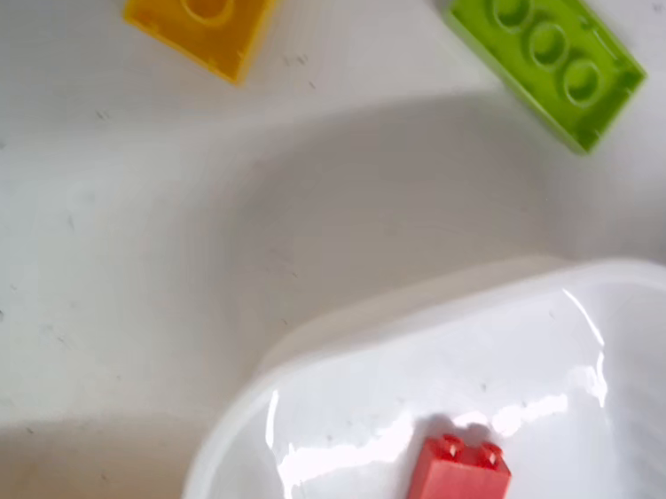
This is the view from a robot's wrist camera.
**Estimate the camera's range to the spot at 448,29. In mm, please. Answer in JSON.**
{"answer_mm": 196}

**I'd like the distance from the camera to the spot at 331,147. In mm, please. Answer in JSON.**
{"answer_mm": 201}

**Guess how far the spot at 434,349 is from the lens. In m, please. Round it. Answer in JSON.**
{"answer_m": 0.21}

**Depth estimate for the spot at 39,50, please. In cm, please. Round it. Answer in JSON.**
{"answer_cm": 19}

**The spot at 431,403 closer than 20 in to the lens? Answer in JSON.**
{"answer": true}

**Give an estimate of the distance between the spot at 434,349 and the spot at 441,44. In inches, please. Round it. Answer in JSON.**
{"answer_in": 4}

